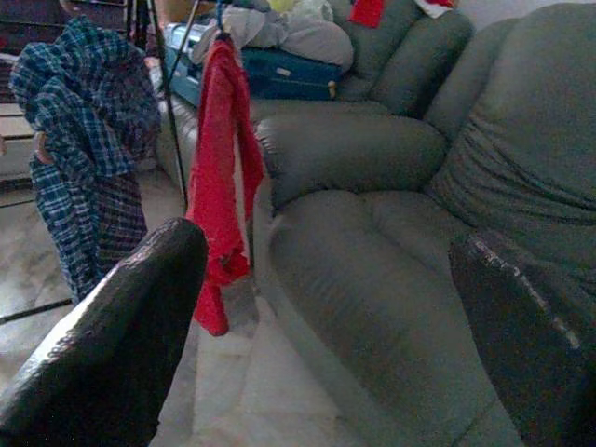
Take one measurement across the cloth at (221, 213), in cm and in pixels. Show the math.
Actual size ≈ 49.8 cm
Opposite edges: (207, 330), (240, 67)
Apparent size = √((240 - 207)² + (330 - 67)²) = 265 px
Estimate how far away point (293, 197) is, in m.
0.823
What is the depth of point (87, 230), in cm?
51.0
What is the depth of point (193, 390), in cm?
84.3
